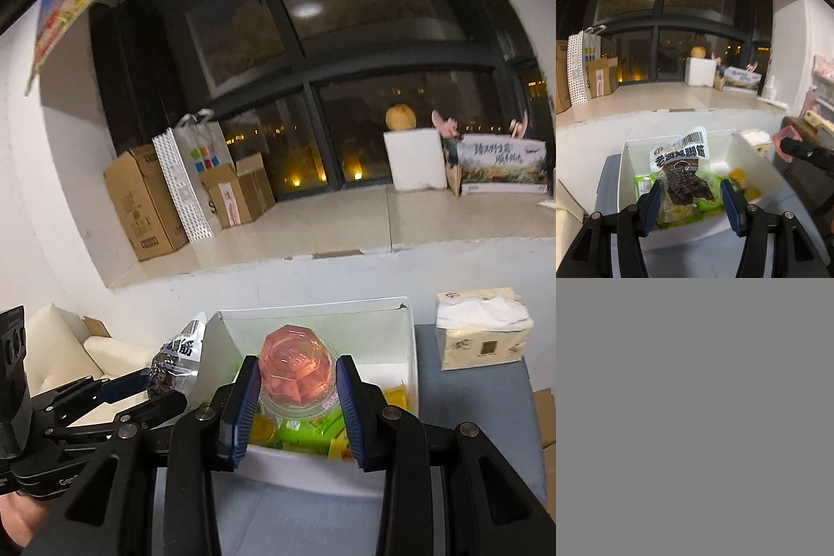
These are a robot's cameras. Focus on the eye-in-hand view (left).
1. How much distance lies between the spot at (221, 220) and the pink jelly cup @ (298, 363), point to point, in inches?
32.7in
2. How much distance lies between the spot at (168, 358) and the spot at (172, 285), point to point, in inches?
18.9in
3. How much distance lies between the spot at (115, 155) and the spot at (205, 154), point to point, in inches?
15.7in
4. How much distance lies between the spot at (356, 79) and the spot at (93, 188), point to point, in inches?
39.2in
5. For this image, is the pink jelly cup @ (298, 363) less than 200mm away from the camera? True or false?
true
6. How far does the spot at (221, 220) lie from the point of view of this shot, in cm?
87.7cm
